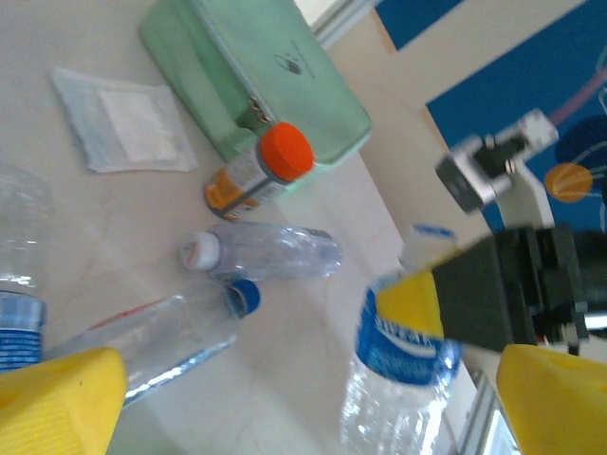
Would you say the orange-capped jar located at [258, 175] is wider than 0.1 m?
No.
